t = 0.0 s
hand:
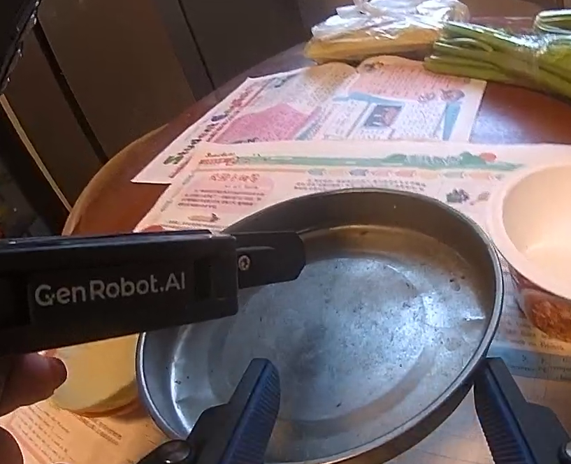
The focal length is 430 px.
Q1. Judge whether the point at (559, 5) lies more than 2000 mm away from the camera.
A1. No.

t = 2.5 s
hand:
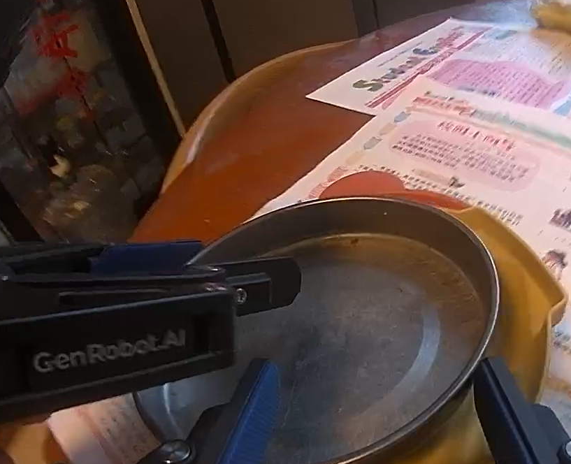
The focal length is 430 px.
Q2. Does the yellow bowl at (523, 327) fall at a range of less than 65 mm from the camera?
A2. No.

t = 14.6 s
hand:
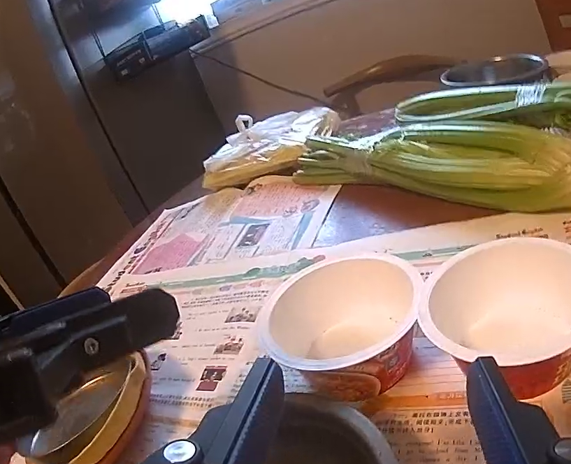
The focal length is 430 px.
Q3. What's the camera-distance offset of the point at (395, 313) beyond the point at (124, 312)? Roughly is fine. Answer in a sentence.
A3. The distance from the camera to the point at (395, 313) minus the distance to the point at (124, 312) comes out to 153 mm.

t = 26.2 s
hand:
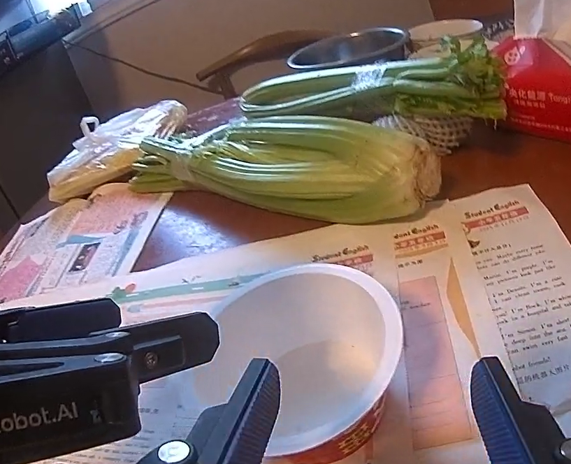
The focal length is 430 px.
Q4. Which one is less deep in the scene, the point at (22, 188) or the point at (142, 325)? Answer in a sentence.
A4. Checking the point at (22, 188) against the point at (142, 325), the one with less depth is the point at (142, 325).

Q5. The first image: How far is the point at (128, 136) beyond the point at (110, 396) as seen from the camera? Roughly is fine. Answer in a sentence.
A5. The distance from the camera to the point at (128, 136) minus the distance to the point at (110, 396) comes out to 941 mm.

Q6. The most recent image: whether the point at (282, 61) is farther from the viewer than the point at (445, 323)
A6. Yes.

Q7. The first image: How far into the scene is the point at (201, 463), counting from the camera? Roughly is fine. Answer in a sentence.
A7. The point at (201, 463) appears at a camera distance of 77 mm.

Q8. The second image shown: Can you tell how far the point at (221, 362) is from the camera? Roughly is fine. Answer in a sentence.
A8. The range from the camera to the point at (221, 362) is 93 mm.

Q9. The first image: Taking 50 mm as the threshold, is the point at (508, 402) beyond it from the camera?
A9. Yes.

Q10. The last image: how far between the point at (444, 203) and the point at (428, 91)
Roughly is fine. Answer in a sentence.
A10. distance from the point at (444, 203) to the point at (428, 91) is roughly 90 mm

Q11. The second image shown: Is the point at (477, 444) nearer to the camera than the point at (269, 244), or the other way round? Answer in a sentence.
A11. Between the point at (269, 244) and the point at (477, 444), the one that comes first in depth is the point at (477, 444).

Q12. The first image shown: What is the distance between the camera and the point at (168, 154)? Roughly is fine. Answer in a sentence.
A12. The camera is separated from the point at (168, 154) by 532 mm.

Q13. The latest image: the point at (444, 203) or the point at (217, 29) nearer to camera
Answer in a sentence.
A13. Comparing the point at (444, 203) with the point at (217, 29), the nearer to the camera is the point at (444, 203).

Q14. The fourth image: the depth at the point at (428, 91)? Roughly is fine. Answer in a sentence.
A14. The camera depth at the point at (428, 91) is 308 mm.

